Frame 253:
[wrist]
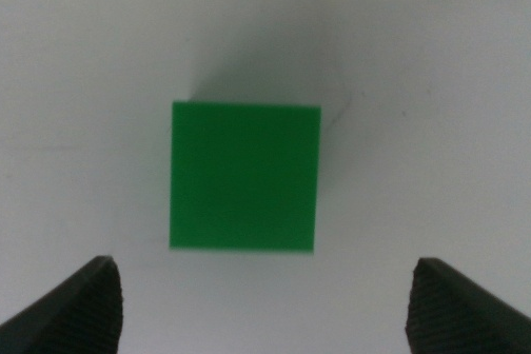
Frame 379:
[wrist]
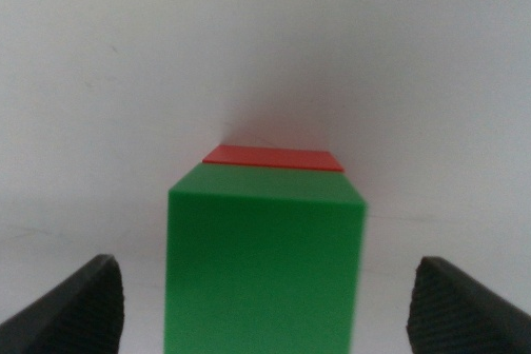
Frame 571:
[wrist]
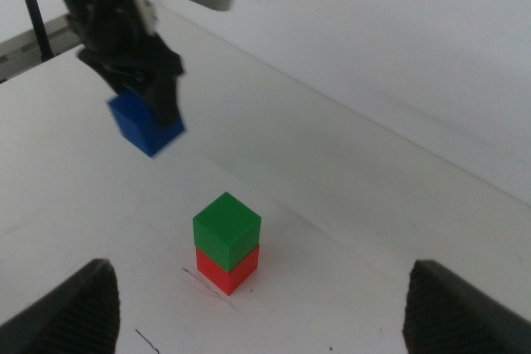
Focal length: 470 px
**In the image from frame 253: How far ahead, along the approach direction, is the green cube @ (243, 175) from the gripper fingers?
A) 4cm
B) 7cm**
A) 4cm

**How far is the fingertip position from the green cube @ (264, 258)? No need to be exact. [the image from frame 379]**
1cm

